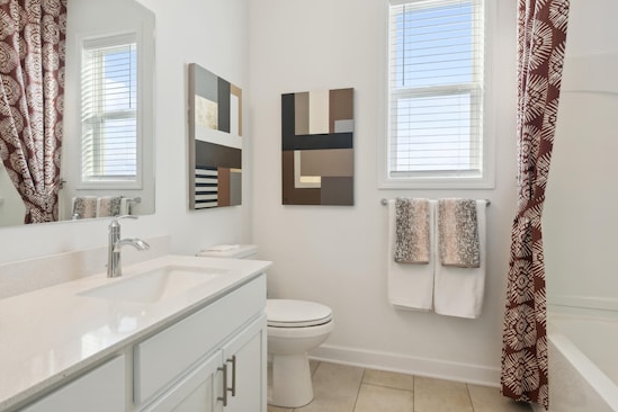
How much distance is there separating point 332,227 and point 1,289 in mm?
1696

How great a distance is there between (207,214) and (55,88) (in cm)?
100

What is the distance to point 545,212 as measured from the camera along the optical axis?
2.09 metres

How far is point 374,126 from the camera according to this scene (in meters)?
2.26

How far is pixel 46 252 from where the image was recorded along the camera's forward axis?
119 centimetres

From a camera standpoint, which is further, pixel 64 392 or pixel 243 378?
pixel 243 378

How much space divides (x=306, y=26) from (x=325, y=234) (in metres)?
1.40

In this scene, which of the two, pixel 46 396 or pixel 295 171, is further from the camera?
pixel 295 171

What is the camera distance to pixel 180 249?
1833 mm

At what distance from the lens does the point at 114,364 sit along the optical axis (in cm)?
76

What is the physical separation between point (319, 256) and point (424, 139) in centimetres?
102

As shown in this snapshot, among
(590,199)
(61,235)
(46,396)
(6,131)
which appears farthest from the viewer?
(590,199)

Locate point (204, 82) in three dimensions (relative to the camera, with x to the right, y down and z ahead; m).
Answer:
(-0.57, -0.67, 1.93)

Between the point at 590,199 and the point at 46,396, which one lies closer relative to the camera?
the point at 46,396

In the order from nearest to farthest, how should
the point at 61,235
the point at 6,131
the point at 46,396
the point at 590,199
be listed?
1. the point at 46,396
2. the point at 6,131
3. the point at 61,235
4. the point at 590,199

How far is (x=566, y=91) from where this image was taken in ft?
6.69

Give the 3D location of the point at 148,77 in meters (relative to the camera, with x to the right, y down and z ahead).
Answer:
(-0.71, -0.57, 1.57)

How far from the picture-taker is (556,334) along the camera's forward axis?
1.74 m

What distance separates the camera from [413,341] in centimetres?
223

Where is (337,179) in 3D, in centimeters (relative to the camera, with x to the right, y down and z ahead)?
(18, -17, 232)

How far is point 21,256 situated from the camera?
1115 millimetres

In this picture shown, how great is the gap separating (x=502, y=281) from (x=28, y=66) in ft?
7.85

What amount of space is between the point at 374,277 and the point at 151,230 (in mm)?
1359
